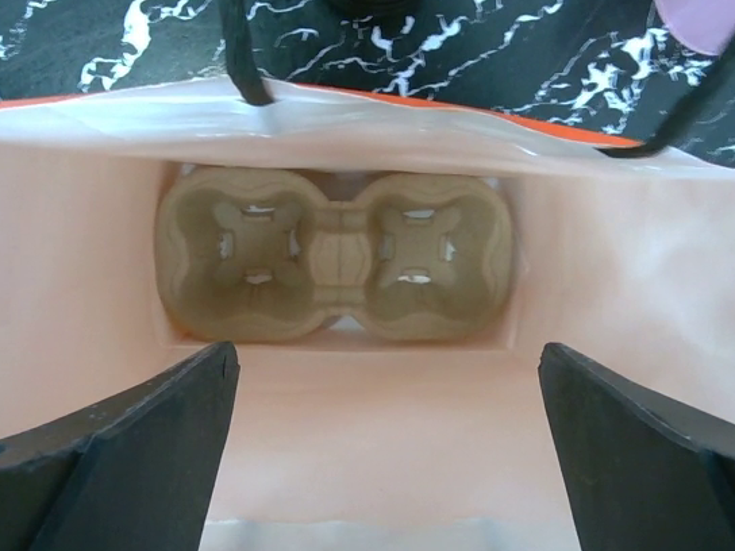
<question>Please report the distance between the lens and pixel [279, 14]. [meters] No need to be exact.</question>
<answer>Approx. 0.34 meters.</answer>
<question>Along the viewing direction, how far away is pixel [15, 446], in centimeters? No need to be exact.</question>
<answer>Approx. 8 centimeters.</answer>
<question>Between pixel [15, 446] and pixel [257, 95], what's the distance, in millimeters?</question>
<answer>Approx. 70 millimeters.</answer>
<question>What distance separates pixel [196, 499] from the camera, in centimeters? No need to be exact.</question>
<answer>Approx. 12 centimeters.</answer>
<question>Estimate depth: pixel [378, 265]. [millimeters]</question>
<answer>Approx. 361 millimeters.</answer>
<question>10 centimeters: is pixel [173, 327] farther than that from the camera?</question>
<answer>Yes.</answer>
